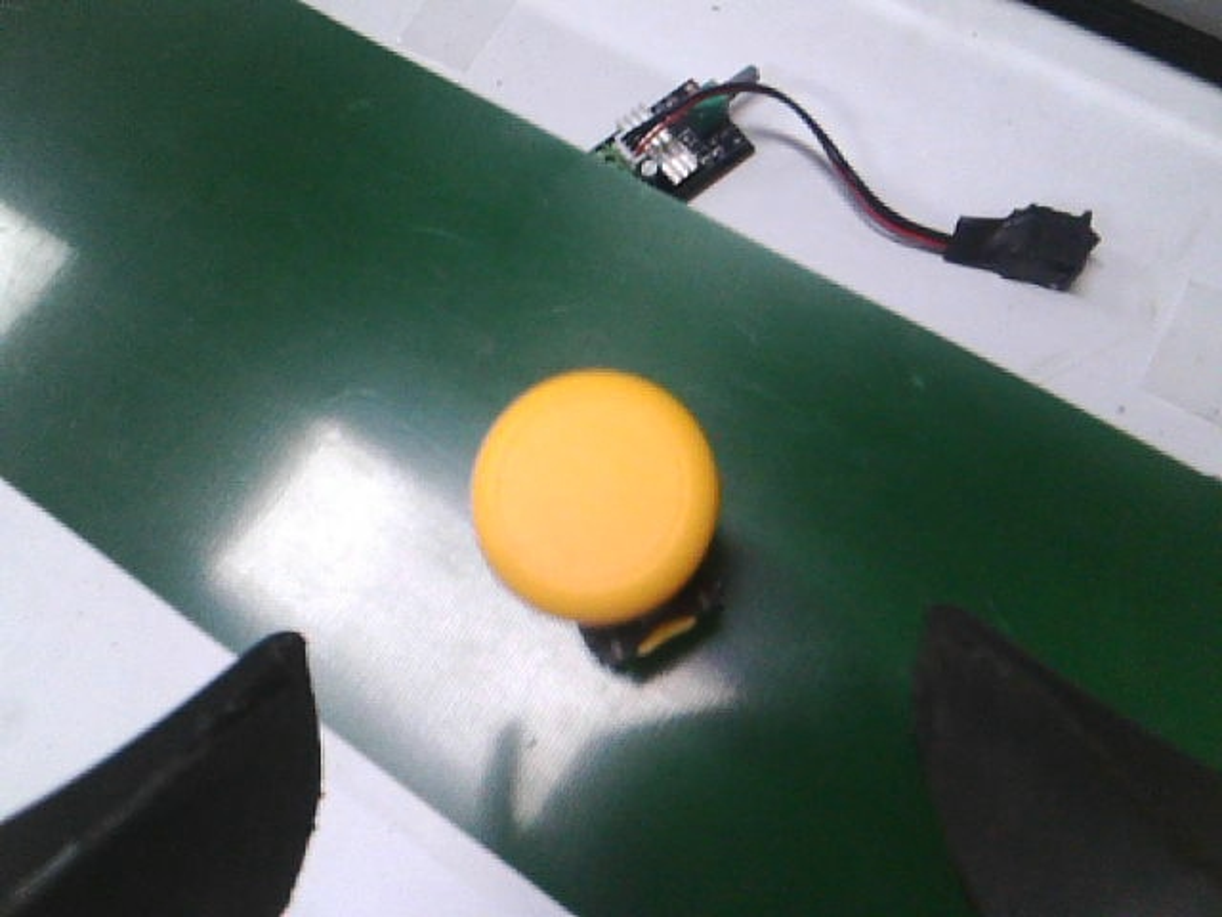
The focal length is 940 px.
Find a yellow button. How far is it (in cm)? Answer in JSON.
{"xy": [596, 472], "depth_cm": 14.5}
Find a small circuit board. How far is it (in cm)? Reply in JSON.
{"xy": [680, 157], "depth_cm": 30.8}
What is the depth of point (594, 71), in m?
0.330
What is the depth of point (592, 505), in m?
0.144
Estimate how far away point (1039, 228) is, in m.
0.284
